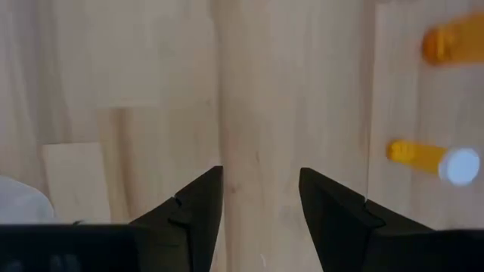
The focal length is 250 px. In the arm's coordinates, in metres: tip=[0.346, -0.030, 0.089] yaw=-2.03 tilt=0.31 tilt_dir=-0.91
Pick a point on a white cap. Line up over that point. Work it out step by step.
White cap: pixel (459, 165)
Spot straight below the gripper: (239, 151)
Error right in the image: about 0.157 m
Error up in the image: about -0.006 m
Image right, in the arm's axes = (cos(yaw), sin(yaw)) = (cos(-2.03), sin(-2.03)) = (-0.443, -0.896)
Image up, in the arm's axes = (-sin(yaw), cos(yaw)) = (0.896, -0.443)
Move = error right * image right + error up * image up = 0.157 * (-0.443, -0.896) + (-0.006) * (0.896, -0.443) = (-0.075, -0.138) m
Goal = tip + move = (0.346, -0.030) + (-0.075, -0.138) = (0.271, -0.168) m
Distance to move = sqrt((-0.075)^2 + (-0.138)^2) = 0.157 m
Lined up to begin with (within 0.02 m)? 0.157 >= 0.02, so no
